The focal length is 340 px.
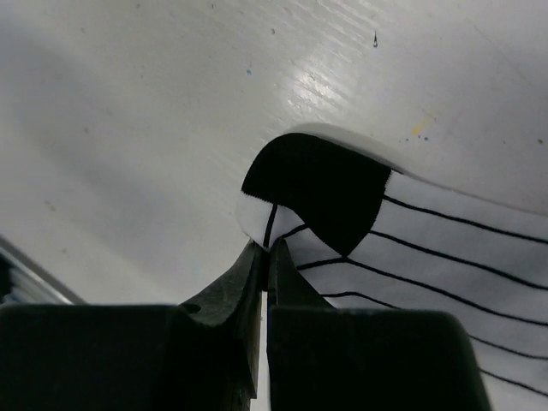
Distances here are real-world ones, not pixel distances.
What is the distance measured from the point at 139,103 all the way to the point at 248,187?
6.5 centimetres

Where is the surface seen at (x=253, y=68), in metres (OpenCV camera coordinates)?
(-0.010, -0.051, 0.125)

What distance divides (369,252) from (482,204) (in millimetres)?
44

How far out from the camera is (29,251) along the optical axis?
0.276 m

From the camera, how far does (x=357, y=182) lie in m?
0.126

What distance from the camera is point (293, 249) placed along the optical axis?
150 millimetres

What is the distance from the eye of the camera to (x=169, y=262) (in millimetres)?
204

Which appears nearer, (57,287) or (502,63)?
(502,63)

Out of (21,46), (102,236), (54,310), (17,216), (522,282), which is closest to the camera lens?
(54,310)

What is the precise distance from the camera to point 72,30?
15.1 cm

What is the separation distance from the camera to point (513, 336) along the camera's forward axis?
0.129 m

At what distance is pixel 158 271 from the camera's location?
0.699ft

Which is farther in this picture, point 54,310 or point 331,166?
point 331,166

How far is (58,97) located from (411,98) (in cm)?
17.4

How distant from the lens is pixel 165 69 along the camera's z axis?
0.462 ft

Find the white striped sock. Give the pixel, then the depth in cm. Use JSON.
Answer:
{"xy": [411, 248], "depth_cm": 12.9}

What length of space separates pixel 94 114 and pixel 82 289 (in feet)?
0.544

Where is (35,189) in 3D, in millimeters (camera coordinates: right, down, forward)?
(-167, -10, 227)
